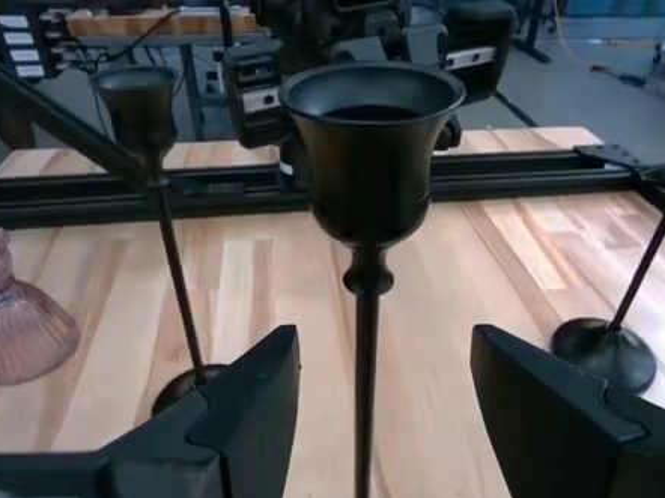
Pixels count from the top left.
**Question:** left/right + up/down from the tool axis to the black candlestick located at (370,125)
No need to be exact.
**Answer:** Left 0 in; up 2 in

